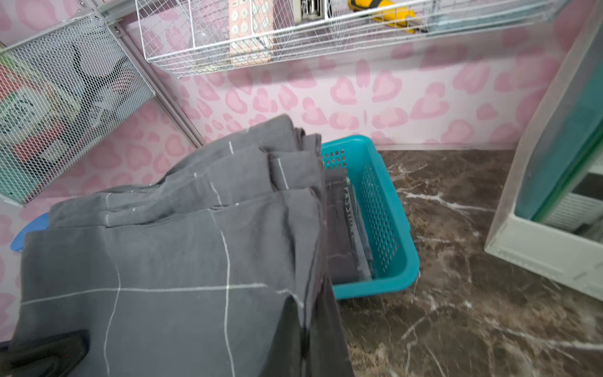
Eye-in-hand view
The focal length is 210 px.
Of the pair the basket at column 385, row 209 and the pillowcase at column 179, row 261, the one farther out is the basket.
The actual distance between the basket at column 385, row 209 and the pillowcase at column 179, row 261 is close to 26.7 cm.
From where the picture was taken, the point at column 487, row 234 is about 33.3 cm away.
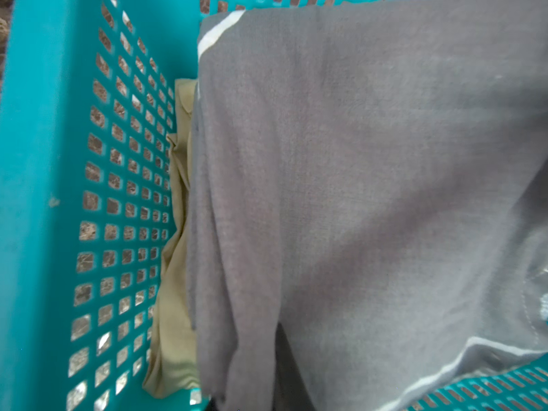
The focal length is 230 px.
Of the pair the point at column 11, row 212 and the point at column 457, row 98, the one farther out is the point at column 457, row 98.
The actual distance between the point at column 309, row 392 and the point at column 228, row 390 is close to 5.6 cm.
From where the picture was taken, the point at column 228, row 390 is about 6.2 cm away.
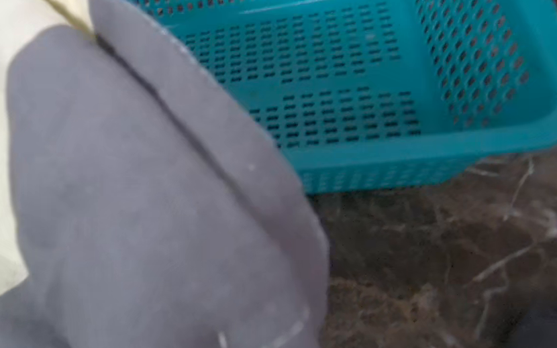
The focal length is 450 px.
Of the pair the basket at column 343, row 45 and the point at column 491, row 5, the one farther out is the basket at column 343, row 45.
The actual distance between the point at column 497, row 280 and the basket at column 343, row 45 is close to 21.5 cm.
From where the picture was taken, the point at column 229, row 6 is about 45.4 cm away.
